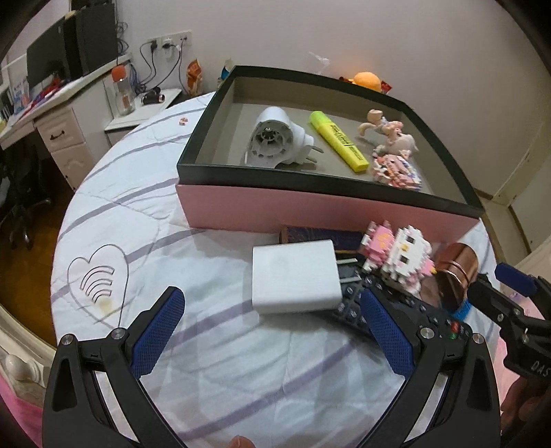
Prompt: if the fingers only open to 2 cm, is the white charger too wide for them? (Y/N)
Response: Y

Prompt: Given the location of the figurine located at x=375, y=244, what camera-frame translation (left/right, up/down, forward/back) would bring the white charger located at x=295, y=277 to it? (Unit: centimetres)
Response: right by 5.5 cm, up by 1.6 cm, forward by 1.3 cm

